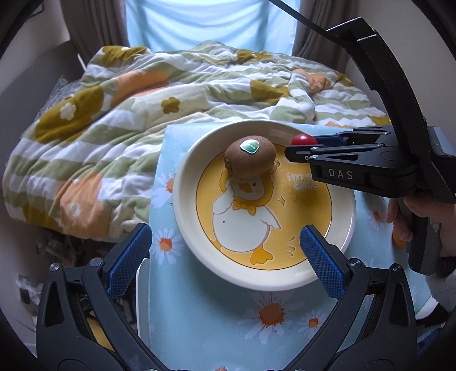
the kiwi grasp width ... 0.060 m
dist the kiwi at (250, 156) to the white oval dish at (211, 144) ... 0.054 m
the kiwi depth from viewpoint ... 0.181 m
